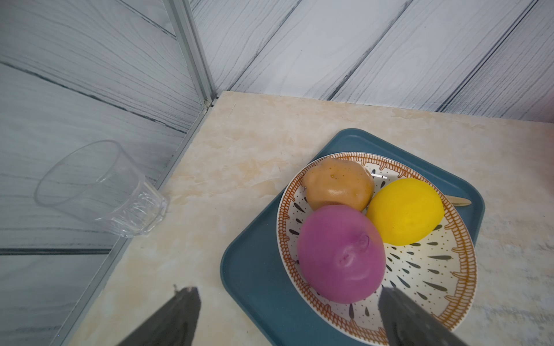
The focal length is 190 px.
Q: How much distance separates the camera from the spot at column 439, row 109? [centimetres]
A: 39.8 cm
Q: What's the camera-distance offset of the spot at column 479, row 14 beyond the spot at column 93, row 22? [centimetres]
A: 5.3 cm
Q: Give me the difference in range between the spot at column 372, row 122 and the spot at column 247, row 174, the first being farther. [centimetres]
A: 6.8 cm
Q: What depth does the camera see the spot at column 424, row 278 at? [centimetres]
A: 20.2 cm
